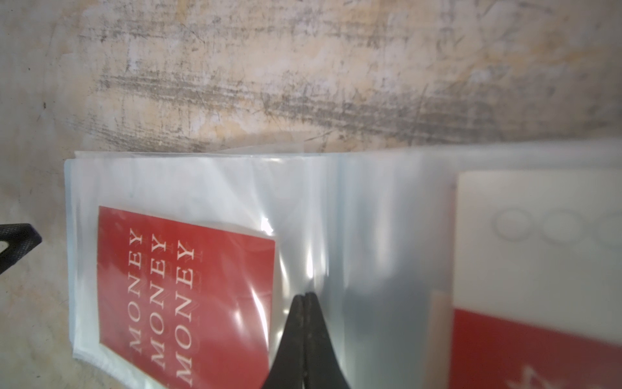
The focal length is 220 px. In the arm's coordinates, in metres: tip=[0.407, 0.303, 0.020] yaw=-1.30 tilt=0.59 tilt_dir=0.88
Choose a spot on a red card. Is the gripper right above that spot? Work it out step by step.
Red card: at (184, 278)
Spot straight below the gripper: (312, 299)
Error right in the picture ≈ -0.065 m
Error up in the picture ≈ 0.006 m
Picture right, in the arm's axes = (cos(yaw), sin(yaw)) = (cos(-1.30), sin(-1.30)) = (0.267, -0.964)
Picture up, in the arm's axes = (-sin(yaw), cos(yaw)) = (0.964, 0.267)
Move = error right × picture right + error up × picture up = -0.065 × (0.267, -0.964) + 0.006 × (0.964, 0.267) = (-0.012, 0.064) m
New position = tip + move = (0.407, 0.303) + (-0.012, 0.064) = (0.395, 0.367) m
Length of the move = √((-0.012)² + 0.064²) = 0.065 m
Lined up (within 0.02 m)? 0.065 ≥ 0.02, so no
